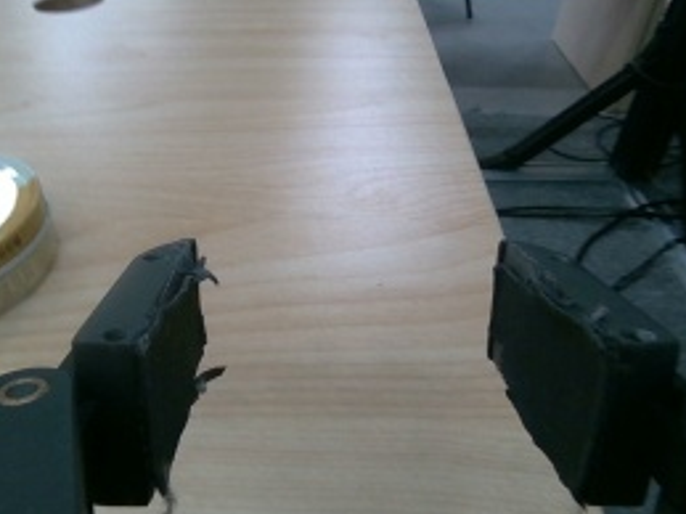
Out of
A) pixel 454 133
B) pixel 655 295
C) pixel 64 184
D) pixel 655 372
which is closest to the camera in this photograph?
pixel 655 372

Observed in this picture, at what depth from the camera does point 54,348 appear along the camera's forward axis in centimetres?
16.2

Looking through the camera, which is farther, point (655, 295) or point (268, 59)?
point (655, 295)

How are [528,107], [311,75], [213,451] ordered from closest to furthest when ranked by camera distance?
[213,451] → [311,75] → [528,107]

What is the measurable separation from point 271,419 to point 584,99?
1300 millimetres

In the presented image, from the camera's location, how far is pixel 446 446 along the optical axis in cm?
14.4

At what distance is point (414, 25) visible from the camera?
1.205 feet

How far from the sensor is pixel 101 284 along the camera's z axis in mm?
183

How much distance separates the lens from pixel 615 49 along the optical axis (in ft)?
4.922

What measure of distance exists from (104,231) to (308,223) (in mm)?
74

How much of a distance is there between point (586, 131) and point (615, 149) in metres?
0.182

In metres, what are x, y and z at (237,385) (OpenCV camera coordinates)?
(-0.029, 0.035, 0.155)

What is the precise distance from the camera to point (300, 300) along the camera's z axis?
180 mm

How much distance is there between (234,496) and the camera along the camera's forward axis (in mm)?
132

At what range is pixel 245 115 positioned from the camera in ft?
0.893

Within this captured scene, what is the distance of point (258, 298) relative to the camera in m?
0.180

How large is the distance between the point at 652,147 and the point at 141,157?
1277 mm

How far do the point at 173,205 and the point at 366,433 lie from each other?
4.67 inches

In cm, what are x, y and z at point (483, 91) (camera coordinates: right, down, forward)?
(38.1, -45.5, 160.4)

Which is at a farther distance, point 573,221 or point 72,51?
point 573,221

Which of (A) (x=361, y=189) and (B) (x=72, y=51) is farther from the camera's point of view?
(B) (x=72, y=51)

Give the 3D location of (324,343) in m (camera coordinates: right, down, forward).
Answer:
(-0.006, 0.025, 0.167)

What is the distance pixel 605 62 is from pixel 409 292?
1.615m
